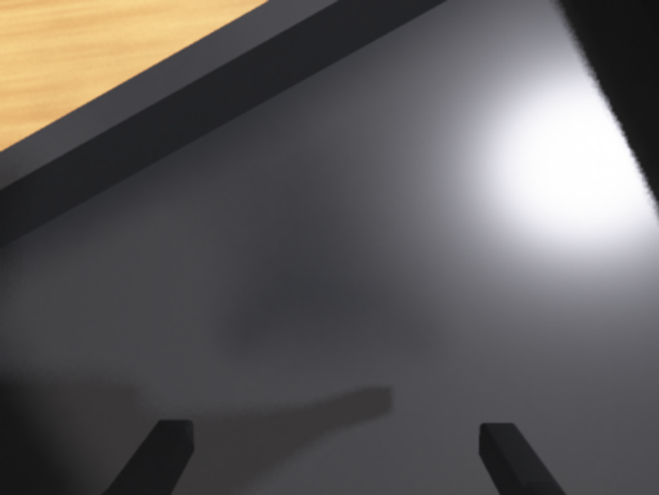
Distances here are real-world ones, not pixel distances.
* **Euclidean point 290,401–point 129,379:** 5.1 centimetres.
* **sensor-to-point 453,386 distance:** 17.7 centimetres.
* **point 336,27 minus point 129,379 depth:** -4.5 centimetres.
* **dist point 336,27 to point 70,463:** 15.4 centimetres.
